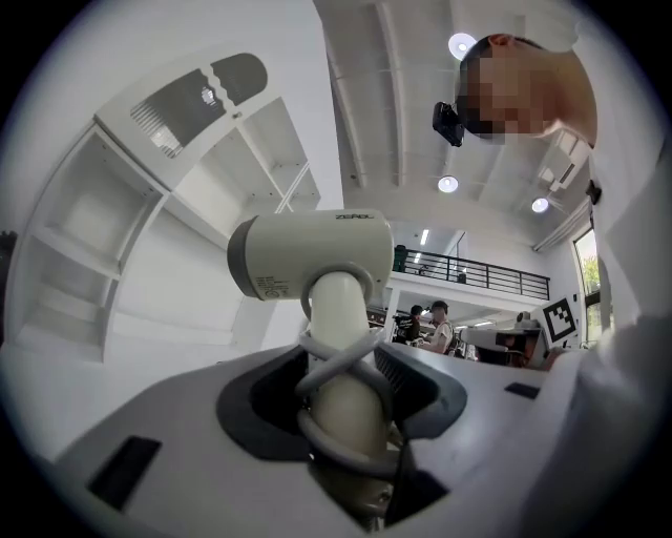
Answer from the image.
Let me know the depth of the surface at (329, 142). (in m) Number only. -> 1.4
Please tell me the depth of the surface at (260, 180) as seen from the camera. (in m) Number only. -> 0.6
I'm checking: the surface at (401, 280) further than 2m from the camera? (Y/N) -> Y.
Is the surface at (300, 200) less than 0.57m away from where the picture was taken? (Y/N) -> N.
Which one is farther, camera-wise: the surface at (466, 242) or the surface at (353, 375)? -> surface at (466, 242)
